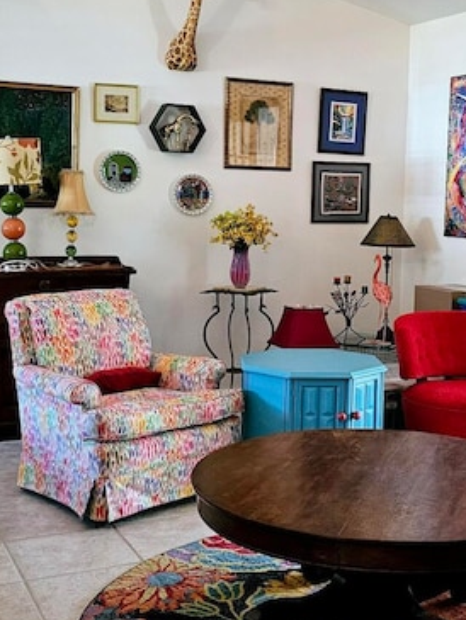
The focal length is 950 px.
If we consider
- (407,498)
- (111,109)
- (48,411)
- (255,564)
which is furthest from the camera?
(111,109)

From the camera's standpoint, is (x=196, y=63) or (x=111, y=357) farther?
(x=196, y=63)

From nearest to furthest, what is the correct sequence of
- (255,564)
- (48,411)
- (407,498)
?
1. (407,498)
2. (255,564)
3. (48,411)

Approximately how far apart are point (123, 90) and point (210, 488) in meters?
3.40

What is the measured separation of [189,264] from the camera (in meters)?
5.92

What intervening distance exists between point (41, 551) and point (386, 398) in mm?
1956

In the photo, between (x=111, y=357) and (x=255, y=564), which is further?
(x=111, y=357)

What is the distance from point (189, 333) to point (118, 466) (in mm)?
2124

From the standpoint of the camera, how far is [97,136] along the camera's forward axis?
18.4 feet

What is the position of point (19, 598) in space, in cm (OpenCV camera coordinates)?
(-69, 94, 325)

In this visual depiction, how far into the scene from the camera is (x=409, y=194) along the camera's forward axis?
6.38 m

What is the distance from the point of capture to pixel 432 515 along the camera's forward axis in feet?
8.43

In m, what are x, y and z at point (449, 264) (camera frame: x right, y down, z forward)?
(1.39, -0.30, 5.99)

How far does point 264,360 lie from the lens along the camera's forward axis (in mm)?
4392

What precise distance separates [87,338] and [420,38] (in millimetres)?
3204

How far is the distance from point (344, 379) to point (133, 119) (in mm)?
2364

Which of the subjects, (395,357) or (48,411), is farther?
(395,357)

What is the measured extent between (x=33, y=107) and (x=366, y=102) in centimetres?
218

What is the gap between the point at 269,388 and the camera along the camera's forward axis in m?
4.23

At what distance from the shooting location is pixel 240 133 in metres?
5.94

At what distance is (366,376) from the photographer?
4.22 metres

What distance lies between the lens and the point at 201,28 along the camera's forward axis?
5.74m

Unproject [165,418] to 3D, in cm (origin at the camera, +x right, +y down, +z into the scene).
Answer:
(-28, 45, 407)
